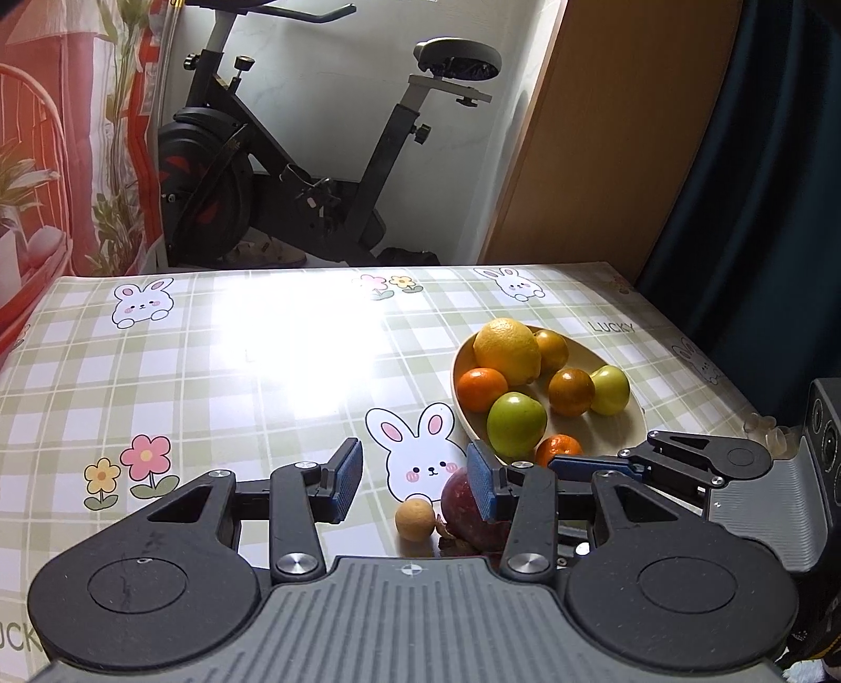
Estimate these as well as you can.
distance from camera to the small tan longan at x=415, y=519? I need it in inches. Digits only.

8.7

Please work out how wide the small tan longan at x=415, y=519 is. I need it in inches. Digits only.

1.0

